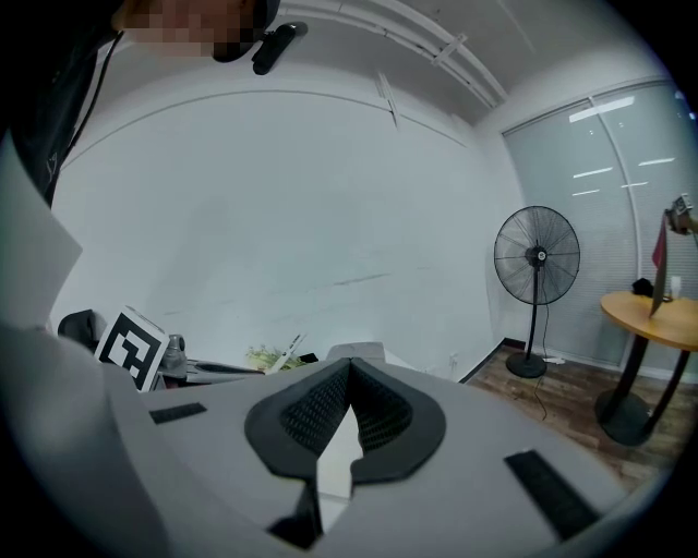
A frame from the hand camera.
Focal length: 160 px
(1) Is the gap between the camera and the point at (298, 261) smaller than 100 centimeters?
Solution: Yes.
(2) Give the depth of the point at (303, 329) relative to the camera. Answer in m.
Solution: Approx. 0.659 meters.
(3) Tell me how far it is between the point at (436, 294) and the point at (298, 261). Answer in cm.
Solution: Approx. 81.6 centimeters.
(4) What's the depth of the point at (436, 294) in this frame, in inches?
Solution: Approx. 37.1 inches.
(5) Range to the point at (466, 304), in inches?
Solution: Approx. 42.3 inches.
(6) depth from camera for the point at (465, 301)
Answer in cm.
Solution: Approx. 106.7 centimeters.
